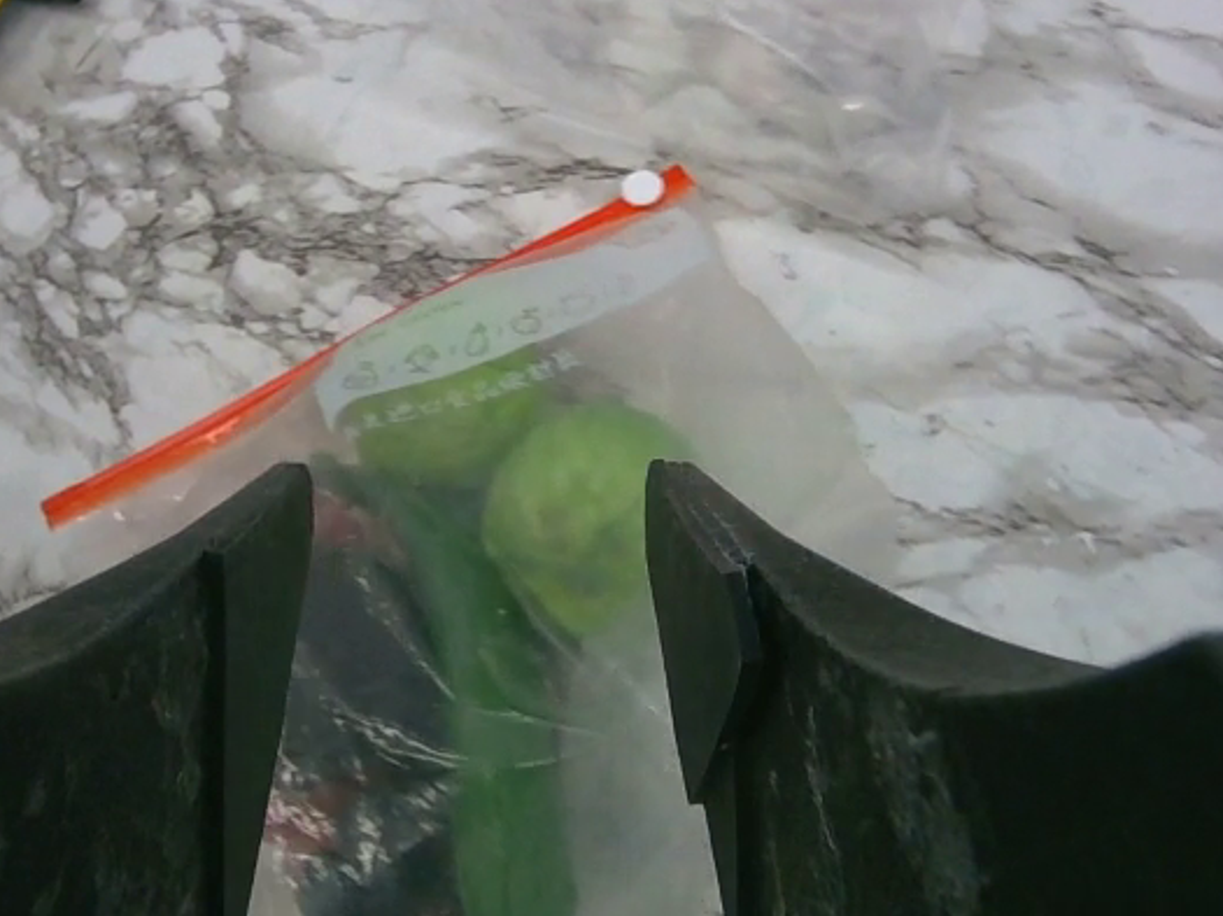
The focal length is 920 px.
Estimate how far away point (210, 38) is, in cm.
45.1
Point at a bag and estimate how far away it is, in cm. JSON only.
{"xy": [476, 767], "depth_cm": 23.2}
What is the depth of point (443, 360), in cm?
28.4
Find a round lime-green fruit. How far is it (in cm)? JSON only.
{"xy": [564, 513], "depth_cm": 25.9}
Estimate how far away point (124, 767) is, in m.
0.075
